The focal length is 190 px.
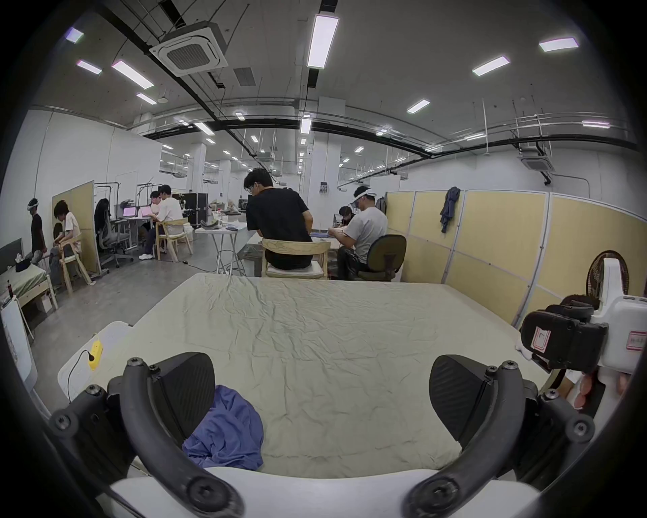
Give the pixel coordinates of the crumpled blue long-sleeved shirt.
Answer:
(227,434)

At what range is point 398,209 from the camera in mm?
2961

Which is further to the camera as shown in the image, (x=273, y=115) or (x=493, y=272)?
(x=273, y=115)

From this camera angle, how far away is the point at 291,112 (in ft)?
16.499

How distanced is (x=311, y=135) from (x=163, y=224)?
19.985 feet

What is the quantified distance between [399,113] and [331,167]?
11.689 ft

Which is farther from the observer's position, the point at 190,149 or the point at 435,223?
the point at 190,149

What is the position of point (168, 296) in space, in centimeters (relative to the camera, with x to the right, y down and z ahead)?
(-81.9, 19.2, 79.0)

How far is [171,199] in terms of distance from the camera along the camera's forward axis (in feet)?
7.799

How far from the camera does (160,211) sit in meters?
2.248

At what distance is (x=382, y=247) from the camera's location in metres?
1.634

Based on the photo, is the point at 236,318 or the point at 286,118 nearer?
the point at 236,318

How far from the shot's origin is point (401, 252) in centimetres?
169.9

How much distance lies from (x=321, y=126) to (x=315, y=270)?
5.680m

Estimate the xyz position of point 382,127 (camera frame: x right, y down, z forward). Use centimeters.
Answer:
(215.2, -481.2, 570.7)

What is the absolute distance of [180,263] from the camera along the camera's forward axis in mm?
2526

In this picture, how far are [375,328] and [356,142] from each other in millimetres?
7696

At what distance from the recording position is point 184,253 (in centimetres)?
306.5
